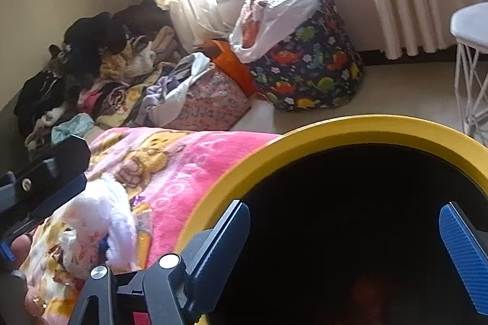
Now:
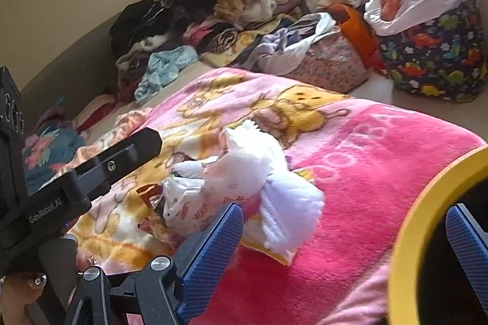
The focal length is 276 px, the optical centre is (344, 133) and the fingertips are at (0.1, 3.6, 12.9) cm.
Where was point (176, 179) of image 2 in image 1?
[66, 233]
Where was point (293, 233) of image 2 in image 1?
[125, 256]
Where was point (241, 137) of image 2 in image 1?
[90, 187]
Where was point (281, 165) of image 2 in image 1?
[123, 203]
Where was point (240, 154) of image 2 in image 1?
[82, 199]
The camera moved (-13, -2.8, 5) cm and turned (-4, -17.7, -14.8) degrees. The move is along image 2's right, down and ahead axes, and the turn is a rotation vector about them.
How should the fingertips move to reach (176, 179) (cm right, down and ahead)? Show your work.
In image 1: (66, 233)
Lens distortion: too large to triangulate
Depth ≈ 27.7 cm
Right of the camera ≈ -19.7 cm
Down from the camera ≈ 5.5 cm
Offset = (right, down, depth) − fingertips = (-19.7, 5.5, 27.7) − (0.1, 3.6, 12.9) = (-19.8, 1.9, 14.8) cm
Between the fingers? no
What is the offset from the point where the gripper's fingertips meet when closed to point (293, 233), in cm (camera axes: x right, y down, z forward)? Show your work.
In image 1: (125, 256)
Lens distortion: too large to triangulate
Depth ≈ 19.5 cm
Right of the camera ≈ -3.9 cm
Down from the camera ≈ 7.5 cm
Offset = (right, down, depth) − fingertips = (-3.9, 7.5, 19.5) − (0.1, 3.6, 12.9) = (-4.0, 3.9, 6.6) cm
Between the fingers? no
